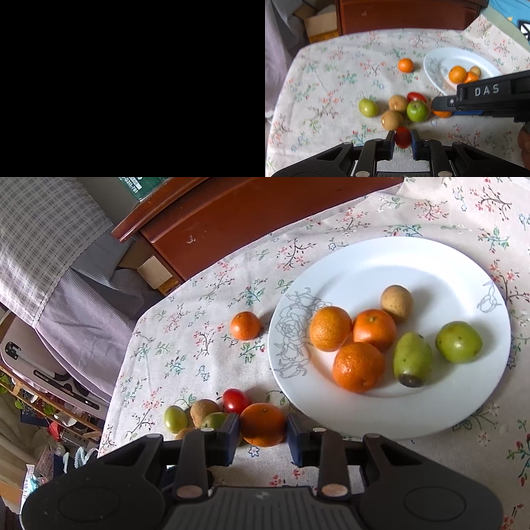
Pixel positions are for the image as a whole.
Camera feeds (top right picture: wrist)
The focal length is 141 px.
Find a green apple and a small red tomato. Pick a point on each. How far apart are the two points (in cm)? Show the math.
Green apple: at (417, 110), depth ≈ 17.9 cm
Small red tomato: at (402, 137), depth ≈ 14.0 cm
Gap across the image ≈ 3.0 cm
Depth gap = 17.9 - 14.0 = 3.9 cm
Straight-line distance = √(gap across the image² + depth gap²) = √(3.0² + 3.9²) = 4.9 cm
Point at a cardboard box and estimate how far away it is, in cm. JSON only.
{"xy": [319, 24], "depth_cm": 37.1}
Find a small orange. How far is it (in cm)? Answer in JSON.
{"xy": [405, 64], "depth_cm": 25.3}
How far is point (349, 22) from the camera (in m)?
0.311
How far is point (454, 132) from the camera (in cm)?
18.7
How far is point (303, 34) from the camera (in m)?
0.375
